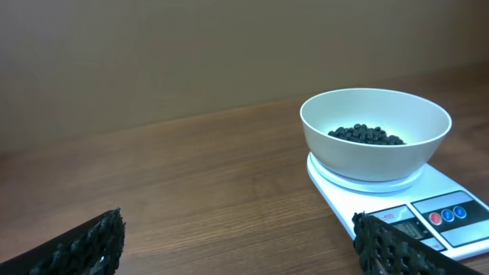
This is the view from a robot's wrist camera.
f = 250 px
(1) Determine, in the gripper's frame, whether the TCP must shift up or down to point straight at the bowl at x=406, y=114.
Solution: Go down.
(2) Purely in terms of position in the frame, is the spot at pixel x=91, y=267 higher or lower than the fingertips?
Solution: In the frame, the spot at pixel x=91, y=267 appears lower than the fingertips.
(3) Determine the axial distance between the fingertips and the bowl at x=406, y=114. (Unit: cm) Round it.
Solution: 25cm from the fingertips.
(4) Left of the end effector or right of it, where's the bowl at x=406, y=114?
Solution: Right, no doubt.
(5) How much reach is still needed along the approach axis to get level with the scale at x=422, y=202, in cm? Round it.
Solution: 15cm.
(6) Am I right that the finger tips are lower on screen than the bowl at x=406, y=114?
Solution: Yes.
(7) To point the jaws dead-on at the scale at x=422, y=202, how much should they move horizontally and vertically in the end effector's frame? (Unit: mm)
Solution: Go 200mm to the right and 116mm down.
